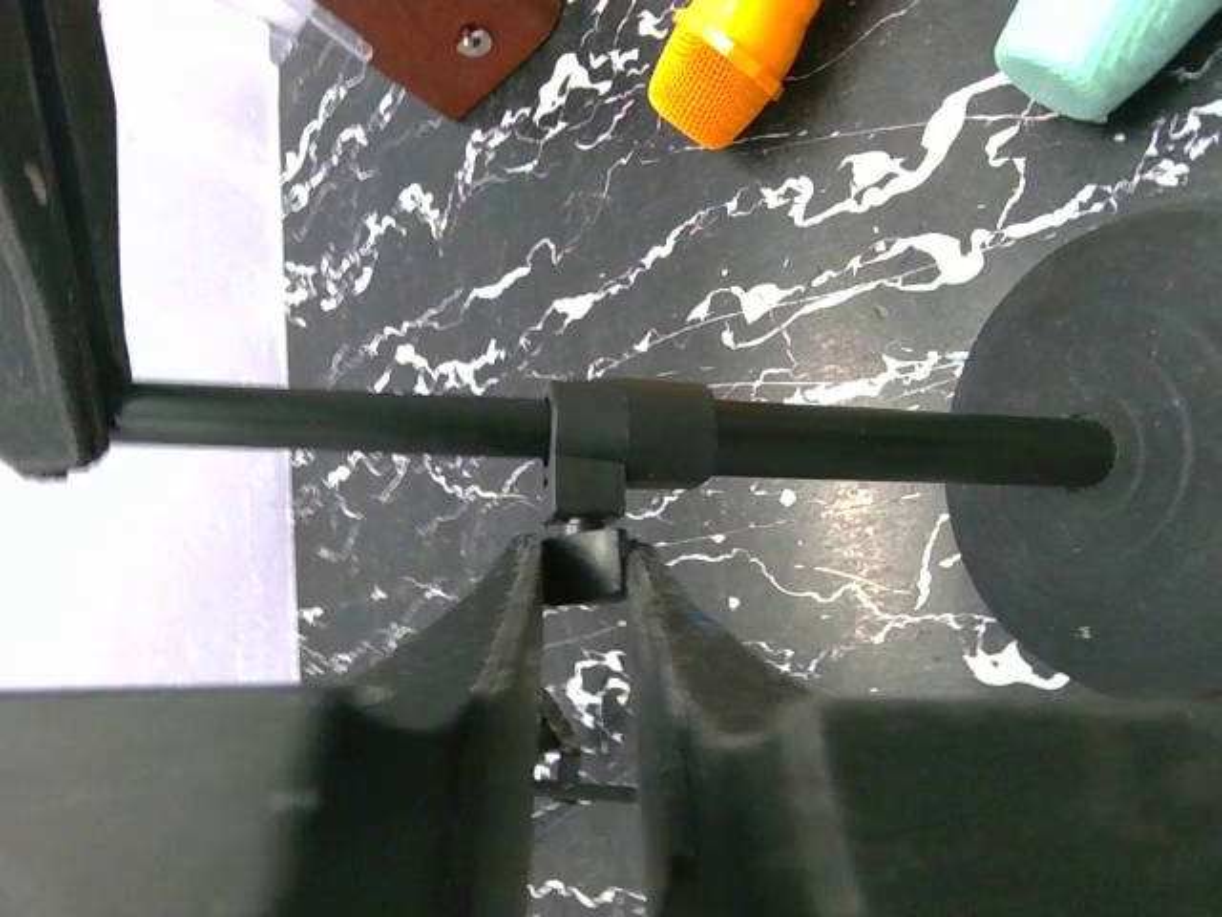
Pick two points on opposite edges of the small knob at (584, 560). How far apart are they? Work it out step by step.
Physical size: about 1.3 cm
Edges: (584, 530), (584, 604)
Size in pixels = 604 - 530 = 74 px
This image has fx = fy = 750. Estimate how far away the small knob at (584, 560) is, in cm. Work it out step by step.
Distance = focal length * physical size / size in pixels = 750 * 1.3 / 74 = 13.2 cm
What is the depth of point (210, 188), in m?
0.630
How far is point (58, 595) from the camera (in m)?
0.493
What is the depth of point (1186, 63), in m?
0.208
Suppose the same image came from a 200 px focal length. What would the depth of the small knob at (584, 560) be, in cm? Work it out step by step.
Distance = focal length * physical size / size in pixels = 200 * 1.3 / 74 = 3.5 cm
